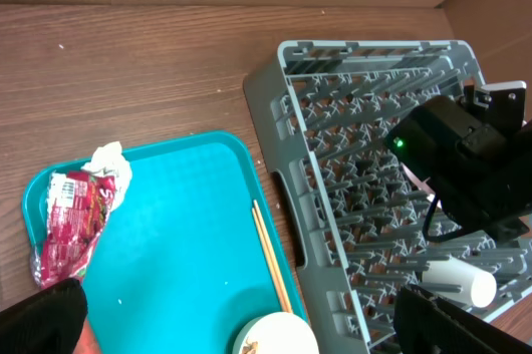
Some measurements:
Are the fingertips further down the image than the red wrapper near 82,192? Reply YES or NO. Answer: YES.
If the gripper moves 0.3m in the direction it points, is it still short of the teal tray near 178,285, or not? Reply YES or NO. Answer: NO.
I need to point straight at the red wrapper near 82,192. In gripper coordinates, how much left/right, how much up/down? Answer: 0.183m left, 0.105m down.
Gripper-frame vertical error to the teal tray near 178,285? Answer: 0.240m down.
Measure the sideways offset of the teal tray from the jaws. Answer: 0.083m left.
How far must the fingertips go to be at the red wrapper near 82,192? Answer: 0.337m.
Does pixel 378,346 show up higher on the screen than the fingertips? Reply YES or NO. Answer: NO.
